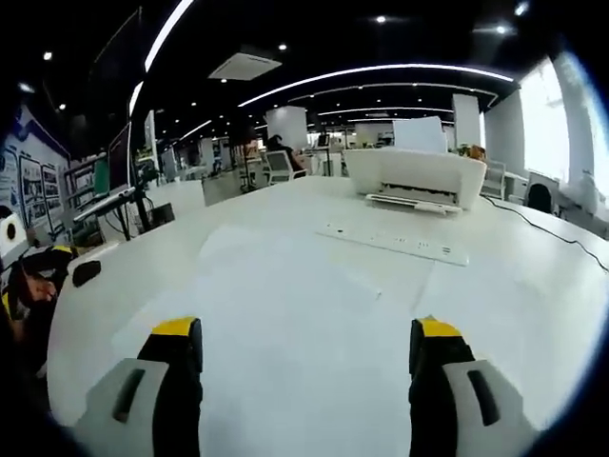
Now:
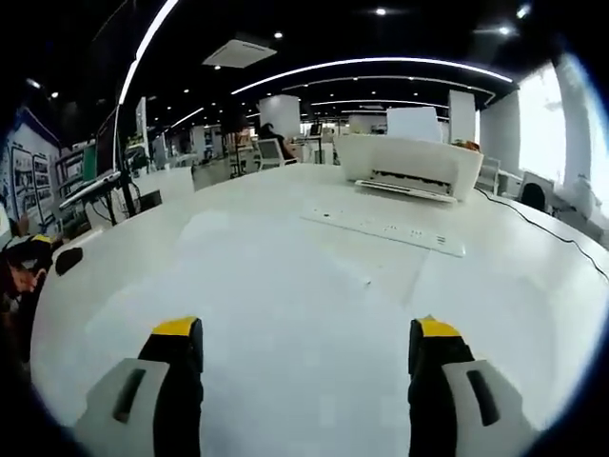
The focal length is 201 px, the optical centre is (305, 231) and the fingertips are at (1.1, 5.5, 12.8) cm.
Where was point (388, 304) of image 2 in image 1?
[394, 313]
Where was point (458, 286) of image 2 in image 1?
[461, 293]
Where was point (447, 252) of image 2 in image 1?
[452, 262]
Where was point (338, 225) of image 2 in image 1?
[349, 239]
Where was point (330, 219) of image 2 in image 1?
[343, 234]
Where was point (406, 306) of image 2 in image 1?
[412, 314]
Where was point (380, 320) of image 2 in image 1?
[388, 327]
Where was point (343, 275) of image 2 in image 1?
[351, 287]
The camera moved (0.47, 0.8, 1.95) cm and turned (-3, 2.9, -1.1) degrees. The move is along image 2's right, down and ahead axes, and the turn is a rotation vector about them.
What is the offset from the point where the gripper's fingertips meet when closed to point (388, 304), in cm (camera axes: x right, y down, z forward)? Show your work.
In image 1: (394, 313)
Lens distortion: too large to triangulate
Depth ≈ 16.1 cm
Right of the camera ≈ 7.5 cm
Down from the camera ≈ 6.6 cm
From the fingertips = (right, down, depth) - fingertips = (7.5, 6.6, 16.1) - (1.1, 5.5, 12.8) = (6.4, 1.1, 3.3) cm
Between the fingers? no
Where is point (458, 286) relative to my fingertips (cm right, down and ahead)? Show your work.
In image 1: (461, 293)
Lens distortion: too large to triangulate
Depth ≈ 16.5 cm
Right of the camera ≈ 16.6 cm
Down from the camera ≈ 5.9 cm
From the fingertips = (right, down, depth) - fingertips = (16.6, 5.9, 16.5) - (1.1, 5.5, 12.8) = (15.5, 0.4, 3.7) cm
Between the fingers? no
